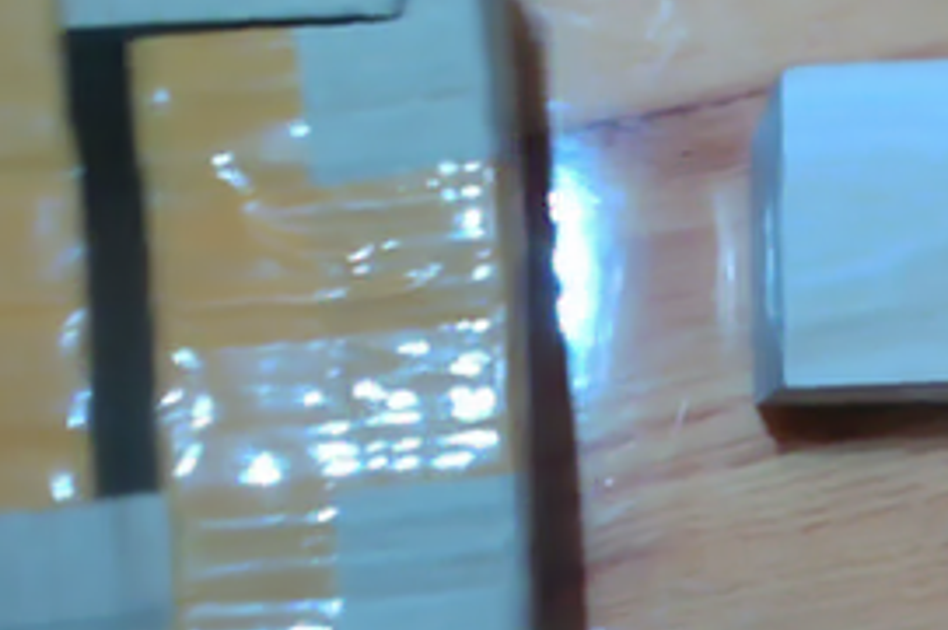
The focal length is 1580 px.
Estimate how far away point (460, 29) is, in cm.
23.0
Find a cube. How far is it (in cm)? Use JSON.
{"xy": [939, 162], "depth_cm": 28.3}
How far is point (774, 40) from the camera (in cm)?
34.3
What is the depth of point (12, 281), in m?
0.226
